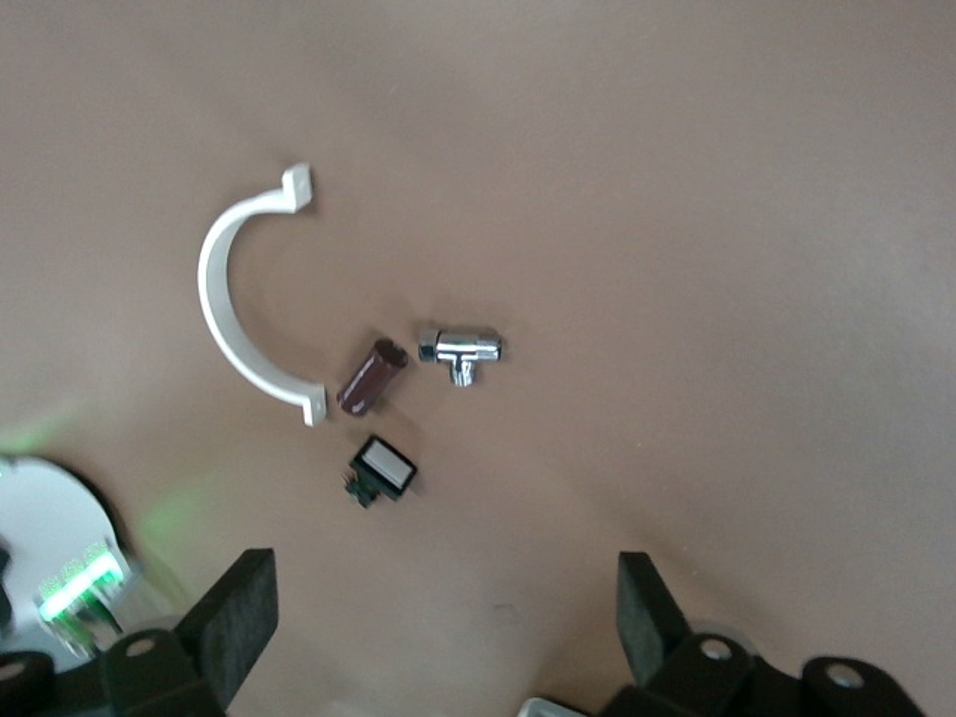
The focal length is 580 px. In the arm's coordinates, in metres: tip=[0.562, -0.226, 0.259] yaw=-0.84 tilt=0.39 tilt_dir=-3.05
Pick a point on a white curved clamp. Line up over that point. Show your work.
White curved clamp: pixel (287, 200)
Going straight down, the gripper lands at: (558, 307)
Offset right in the image ≈ -0.185 m
Offset up in the image ≈ 0.073 m
Image right, in the arm's axes = (cos(yaw), sin(yaw)) = (cos(-0.84), sin(-0.84)) = (0.667, -0.745)
Image up, in the arm's axes = (-sin(yaw), cos(yaw)) = (0.745, 0.667)
Move = offset right · image right + offset up · image up = -0.185 · (0.667, -0.745) + 0.073 · (0.745, 0.667) = (-0.069, 0.187) m
Target = tip + move = (0.562, -0.226) + (-0.069, 0.187) = (0.493, -0.039) m
Distance to move = √((-0.069)² + 0.187²) = 0.199 m
Lined up to begin with (within 0.02 m)? 0.199 ≥ 0.02, so no
